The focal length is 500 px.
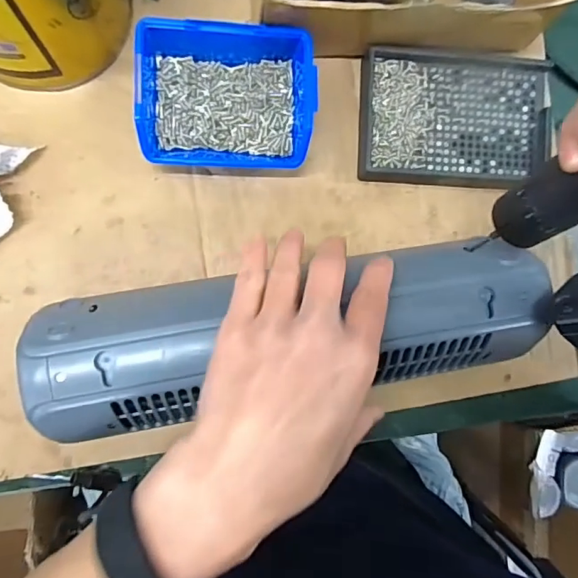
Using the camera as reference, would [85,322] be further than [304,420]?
Yes

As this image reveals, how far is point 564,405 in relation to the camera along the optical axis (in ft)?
1.244

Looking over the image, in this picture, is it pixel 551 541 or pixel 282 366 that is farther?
pixel 551 541

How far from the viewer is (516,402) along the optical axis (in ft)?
1.242

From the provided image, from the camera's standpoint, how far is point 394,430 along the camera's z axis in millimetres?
371

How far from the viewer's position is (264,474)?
0.203 metres

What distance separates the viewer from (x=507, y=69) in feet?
1.193

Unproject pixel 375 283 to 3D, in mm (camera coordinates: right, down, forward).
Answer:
(45, -3, 262)

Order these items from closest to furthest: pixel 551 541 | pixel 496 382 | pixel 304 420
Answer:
pixel 304 420 → pixel 496 382 → pixel 551 541

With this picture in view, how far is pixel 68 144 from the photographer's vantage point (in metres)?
0.338

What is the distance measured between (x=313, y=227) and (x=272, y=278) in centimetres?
11.7

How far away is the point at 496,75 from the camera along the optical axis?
364 mm

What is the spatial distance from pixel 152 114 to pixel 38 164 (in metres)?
0.086

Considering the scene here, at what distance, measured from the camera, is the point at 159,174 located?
0.346 m

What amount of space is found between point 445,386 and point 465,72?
22.9 centimetres

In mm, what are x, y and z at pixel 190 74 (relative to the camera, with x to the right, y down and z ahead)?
(-66, -145, 338)

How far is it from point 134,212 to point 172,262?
0.043 m

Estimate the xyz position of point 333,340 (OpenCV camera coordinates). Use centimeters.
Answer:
(2.0, 2.3, 22.5)

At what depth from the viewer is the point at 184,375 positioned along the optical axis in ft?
0.876

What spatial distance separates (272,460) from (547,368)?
262mm

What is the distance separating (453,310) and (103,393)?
0.659 feet

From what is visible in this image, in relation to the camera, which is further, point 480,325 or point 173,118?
point 173,118

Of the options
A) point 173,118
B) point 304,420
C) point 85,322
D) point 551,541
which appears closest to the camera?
point 304,420
